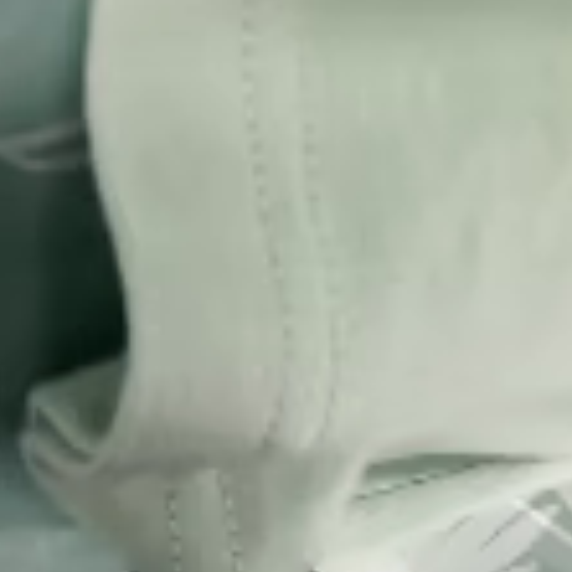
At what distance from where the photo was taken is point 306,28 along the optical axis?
14.1 cm

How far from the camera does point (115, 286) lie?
5.81 inches

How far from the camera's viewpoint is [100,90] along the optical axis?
0.130m

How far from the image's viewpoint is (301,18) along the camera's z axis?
140 millimetres

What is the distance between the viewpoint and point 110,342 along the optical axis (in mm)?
153

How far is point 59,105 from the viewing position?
128 millimetres

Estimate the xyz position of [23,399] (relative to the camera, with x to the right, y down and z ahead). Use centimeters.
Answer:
(-3.2, 1.4, 15.0)

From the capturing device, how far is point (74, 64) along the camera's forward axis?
0.127 metres

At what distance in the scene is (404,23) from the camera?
149 mm

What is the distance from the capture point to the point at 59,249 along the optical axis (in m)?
0.139
